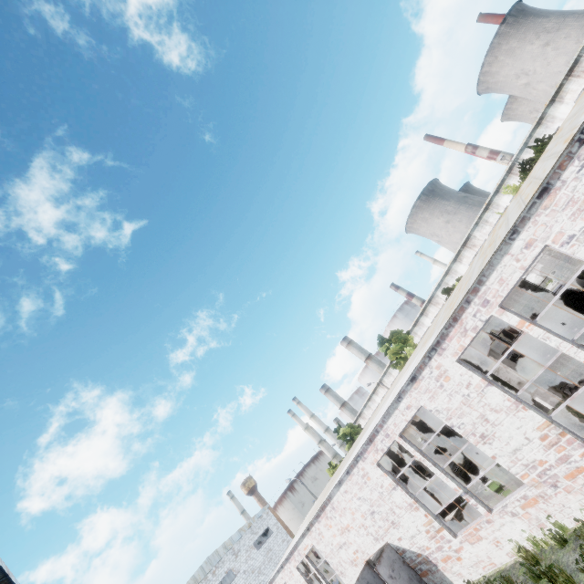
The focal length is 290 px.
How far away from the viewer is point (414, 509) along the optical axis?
34.8 feet

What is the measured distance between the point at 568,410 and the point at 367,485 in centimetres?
754

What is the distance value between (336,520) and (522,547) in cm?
814

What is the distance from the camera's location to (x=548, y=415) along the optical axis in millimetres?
7336

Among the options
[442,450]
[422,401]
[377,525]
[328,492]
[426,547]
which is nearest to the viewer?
[422,401]

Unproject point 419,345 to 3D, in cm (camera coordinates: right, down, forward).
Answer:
(608, 255, 1395)

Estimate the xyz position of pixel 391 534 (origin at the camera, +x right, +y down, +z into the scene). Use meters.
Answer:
(3.96, 9.68, 11.67)

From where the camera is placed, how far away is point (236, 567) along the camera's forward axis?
36.0 m

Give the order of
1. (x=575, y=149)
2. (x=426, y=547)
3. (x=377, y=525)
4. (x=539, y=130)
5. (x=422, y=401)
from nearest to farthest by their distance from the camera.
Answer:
(x=575, y=149) → (x=422, y=401) → (x=426, y=547) → (x=377, y=525) → (x=539, y=130)

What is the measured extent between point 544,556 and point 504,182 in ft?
119

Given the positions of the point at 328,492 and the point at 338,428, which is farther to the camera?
the point at 338,428

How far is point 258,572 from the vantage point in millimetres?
36062

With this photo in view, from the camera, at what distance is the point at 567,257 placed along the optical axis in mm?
15312

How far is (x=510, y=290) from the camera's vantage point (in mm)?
7168

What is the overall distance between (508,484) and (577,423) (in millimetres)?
3450

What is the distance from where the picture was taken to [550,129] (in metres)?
29.5

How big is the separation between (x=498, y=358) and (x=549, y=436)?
356 cm

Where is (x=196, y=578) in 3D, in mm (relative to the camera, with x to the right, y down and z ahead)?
(-11134, 33401, 34094)

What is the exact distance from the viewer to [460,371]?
8320mm

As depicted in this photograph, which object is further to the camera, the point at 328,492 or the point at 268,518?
the point at 268,518

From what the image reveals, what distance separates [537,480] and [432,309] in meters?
36.7

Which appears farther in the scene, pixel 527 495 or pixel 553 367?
pixel 553 367

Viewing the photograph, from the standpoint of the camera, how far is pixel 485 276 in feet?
24.0
